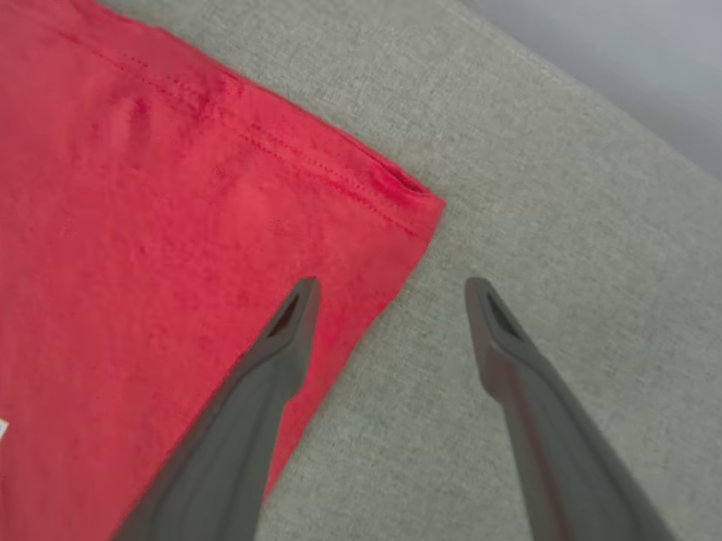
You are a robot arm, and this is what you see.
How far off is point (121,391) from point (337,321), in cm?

Somewhere around 8.3 cm.

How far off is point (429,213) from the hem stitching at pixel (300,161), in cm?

Somewhere around 5.4 cm.

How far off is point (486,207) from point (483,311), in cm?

Somewhere around 6.9 cm.

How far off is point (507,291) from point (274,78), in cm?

Somewhere around 12.4 cm.

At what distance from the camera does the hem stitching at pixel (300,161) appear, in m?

The depth is 0.140 m.

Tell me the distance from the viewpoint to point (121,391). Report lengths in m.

Depth: 0.140 m.

